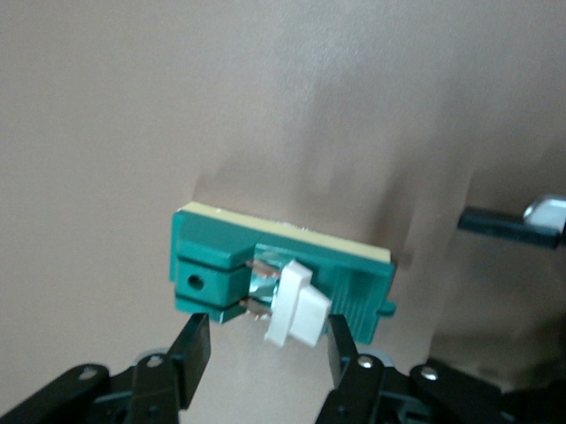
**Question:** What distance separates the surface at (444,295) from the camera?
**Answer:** 0.184 m

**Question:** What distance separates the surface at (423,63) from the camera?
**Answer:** 0.154 m

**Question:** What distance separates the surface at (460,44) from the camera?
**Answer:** 0.149 m

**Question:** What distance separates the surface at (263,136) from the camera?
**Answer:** 0.182 m

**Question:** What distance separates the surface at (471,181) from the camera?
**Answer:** 0.164 m

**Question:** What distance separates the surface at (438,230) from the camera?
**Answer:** 0.175 m

